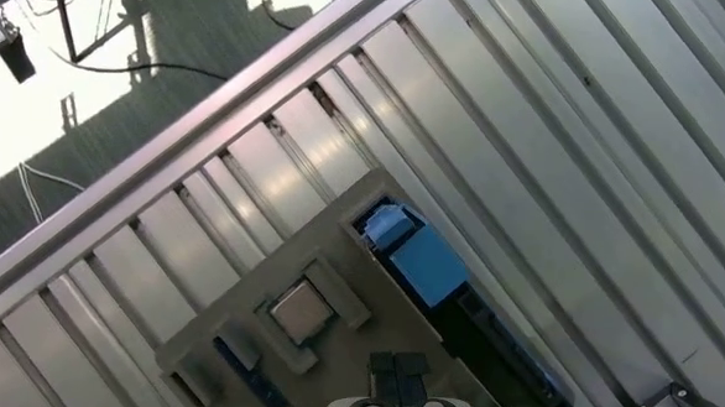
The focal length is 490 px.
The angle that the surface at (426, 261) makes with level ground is 4 deg.
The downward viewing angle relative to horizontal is 89 deg.
